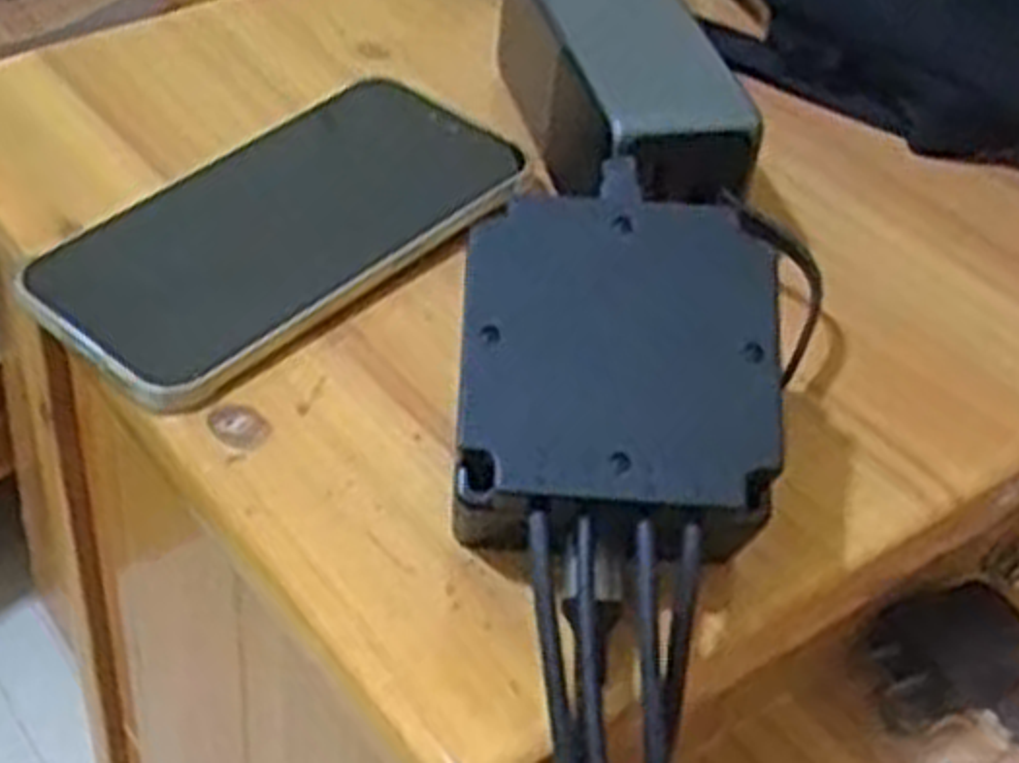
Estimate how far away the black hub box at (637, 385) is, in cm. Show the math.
Opposite edges: (621, 156), (623, 541)
Actual size across the view ≈ 9.7 cm
Apparent size = √((623 − 621)² + (541 − 156)²) = 385 px
Focal length ≈ 1440 px
Distance from the camera = focal length × actual size / apparent size = 1440 × 9.7 / 385 = 36.3 cm
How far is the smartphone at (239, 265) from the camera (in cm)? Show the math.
Opposite edges: (84, 357), (486, 130)
Actual size across the view ≈ 14.8 cm
Apparent size = √((486 − 84)² + (357 − 130)²) = 462 px
Distance from the camera = focal length × actual size / apparent size = 1440 × 14.8 / 462 = 46.1 cm
